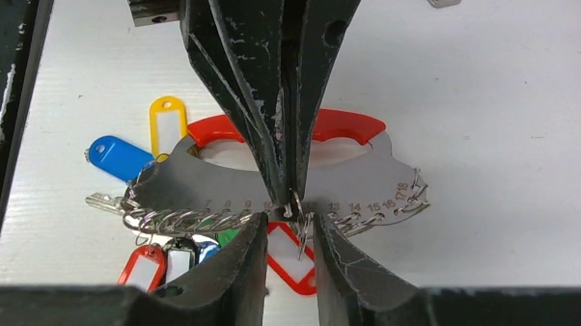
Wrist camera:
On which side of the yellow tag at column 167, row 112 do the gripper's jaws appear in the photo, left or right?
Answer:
right
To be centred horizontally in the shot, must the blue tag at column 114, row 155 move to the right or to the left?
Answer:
right
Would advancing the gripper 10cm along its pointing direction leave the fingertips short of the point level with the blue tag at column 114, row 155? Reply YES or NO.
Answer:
NO
